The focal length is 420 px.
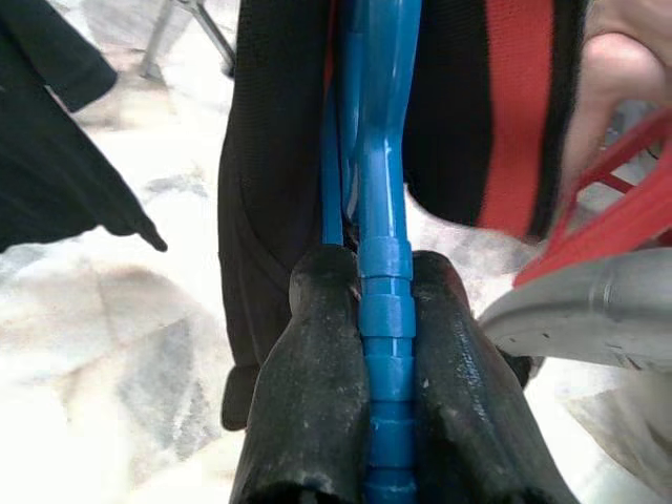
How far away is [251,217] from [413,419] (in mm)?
100

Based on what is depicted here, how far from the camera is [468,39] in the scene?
0.310ft

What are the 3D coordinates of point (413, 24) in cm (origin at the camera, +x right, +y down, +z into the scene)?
(1.3, -3.9, 7.1)

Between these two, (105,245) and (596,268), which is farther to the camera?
(105,245)

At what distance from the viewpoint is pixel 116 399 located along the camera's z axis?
2.499 ft

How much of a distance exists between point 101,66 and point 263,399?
1.613 feet

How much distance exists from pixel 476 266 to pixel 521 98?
0.901 meters

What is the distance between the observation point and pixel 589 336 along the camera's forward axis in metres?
0.351

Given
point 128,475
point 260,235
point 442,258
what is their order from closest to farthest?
1. point 442,258
2. point 260,235
3. point 128,475

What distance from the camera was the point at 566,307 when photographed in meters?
0.357

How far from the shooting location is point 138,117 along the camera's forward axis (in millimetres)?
1042

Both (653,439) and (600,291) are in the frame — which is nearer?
(600,291)

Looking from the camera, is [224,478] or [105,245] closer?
[224,478]

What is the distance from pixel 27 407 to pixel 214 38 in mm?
801

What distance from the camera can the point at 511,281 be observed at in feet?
3.104

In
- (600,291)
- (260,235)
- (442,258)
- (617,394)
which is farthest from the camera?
(617,394)

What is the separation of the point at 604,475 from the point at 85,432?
978 mm

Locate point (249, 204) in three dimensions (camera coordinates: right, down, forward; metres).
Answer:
(-0.028, -0.016, 0.141)

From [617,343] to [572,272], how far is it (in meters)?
0.066

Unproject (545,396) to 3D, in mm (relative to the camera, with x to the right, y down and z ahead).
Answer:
(439, 296, 869)

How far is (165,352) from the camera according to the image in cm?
80.8

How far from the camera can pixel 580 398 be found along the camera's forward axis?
87.4 cm

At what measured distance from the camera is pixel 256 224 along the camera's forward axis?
0.147m
